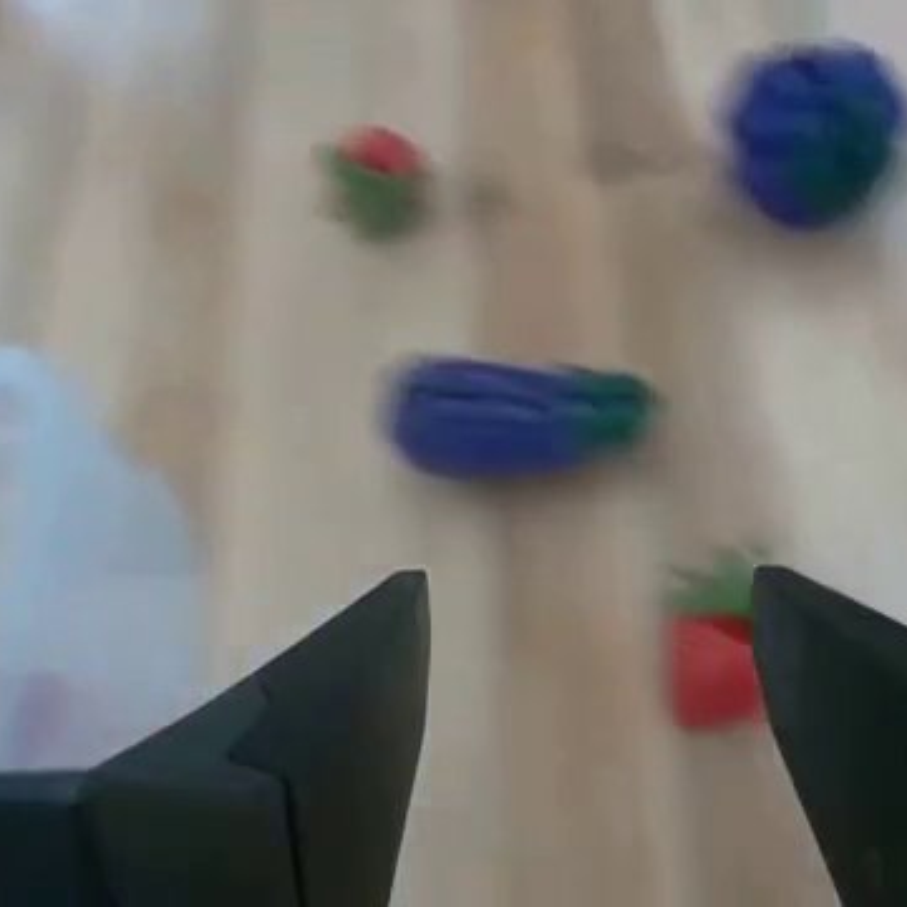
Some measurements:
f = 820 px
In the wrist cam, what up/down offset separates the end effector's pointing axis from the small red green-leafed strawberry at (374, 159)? Up: 5.3 centimetres
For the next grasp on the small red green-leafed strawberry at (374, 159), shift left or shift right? Left
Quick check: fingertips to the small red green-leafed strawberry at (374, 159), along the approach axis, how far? 18.6 centimetres
